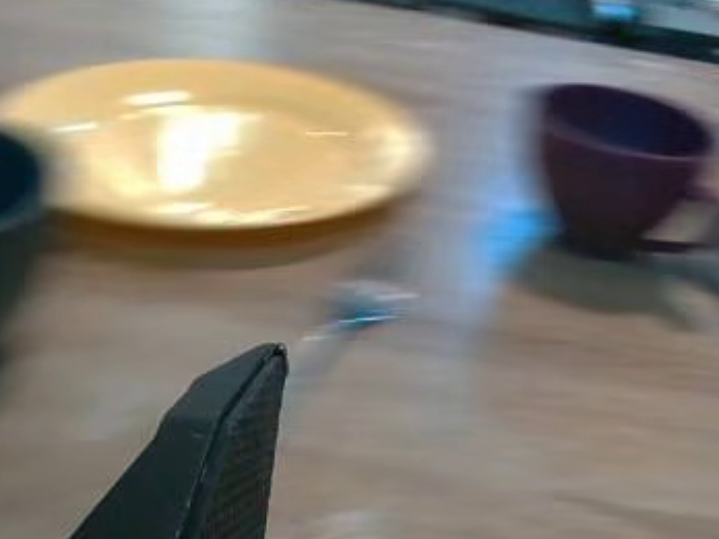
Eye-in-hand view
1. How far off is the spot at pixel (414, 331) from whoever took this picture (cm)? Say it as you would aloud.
Thirty-three centimetres
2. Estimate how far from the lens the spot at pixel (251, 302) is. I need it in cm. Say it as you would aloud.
Thirty-four centimetres
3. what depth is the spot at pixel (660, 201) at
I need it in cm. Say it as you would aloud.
Thirty-six centimetres
